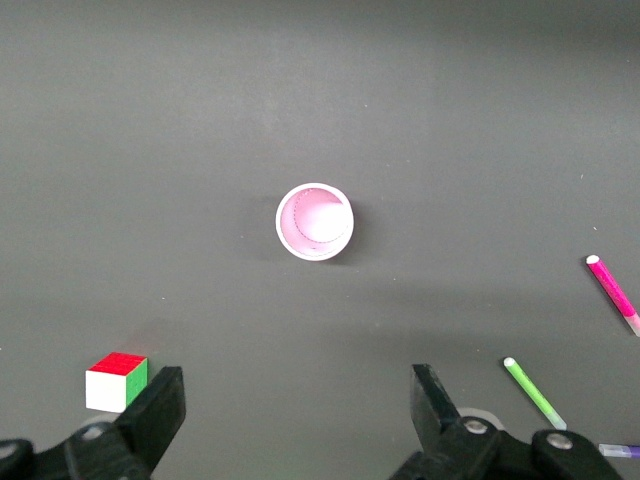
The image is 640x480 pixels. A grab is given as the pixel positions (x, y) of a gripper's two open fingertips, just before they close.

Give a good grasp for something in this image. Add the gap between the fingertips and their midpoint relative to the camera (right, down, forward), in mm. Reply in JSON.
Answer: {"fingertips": [[334, 222], [364, 223]], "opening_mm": 36, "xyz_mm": [32, -26, 478]}

